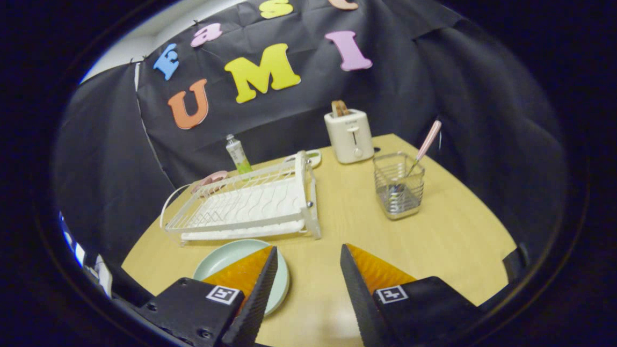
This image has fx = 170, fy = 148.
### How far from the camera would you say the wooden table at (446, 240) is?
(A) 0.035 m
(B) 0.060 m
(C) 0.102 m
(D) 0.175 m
D

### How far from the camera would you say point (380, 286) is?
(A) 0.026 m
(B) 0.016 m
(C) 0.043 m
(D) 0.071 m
D

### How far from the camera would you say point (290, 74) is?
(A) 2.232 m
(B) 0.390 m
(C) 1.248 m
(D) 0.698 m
D

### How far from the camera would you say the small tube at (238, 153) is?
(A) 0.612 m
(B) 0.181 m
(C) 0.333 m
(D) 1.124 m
A

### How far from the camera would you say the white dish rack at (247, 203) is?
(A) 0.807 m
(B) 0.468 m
B

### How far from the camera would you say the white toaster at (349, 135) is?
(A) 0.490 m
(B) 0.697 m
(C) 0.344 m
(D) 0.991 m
A

